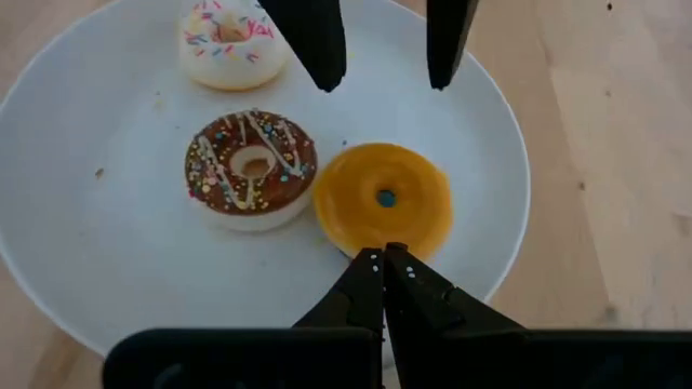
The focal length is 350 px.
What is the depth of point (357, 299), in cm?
6.9
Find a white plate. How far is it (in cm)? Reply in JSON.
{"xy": [121, 264], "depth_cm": 11.3}
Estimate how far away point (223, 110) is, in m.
0.156
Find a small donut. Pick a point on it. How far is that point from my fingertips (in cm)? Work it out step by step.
Where the fingertips would meet: pixel (381, 255), depth ≈ 10.9 cm
Small donut: pixel (251, 157), depth ≈ 12.8 cm
Ahead = object depth - fingertip depth = 12.8 - 10.9 = 1.9 cm
Right of the fingertips ≈ -4.6 cm
Down from the fingertips ≈ -3.3 cm
Distance = √(ahead² + right² + down²) = √(1.9² + (-4.6)² + (-3.3)²) = 6.0 cm
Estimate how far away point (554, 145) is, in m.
0.182
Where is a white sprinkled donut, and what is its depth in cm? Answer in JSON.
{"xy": [231, 42], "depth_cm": 15.1}
